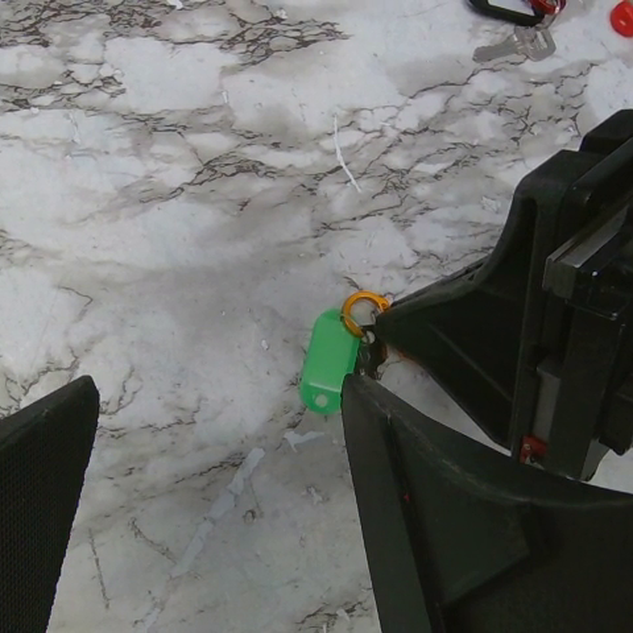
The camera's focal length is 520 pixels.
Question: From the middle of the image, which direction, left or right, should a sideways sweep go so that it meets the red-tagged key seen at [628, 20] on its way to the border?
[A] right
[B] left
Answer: A

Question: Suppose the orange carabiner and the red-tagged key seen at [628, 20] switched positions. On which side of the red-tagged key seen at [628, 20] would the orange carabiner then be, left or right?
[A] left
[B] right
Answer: B

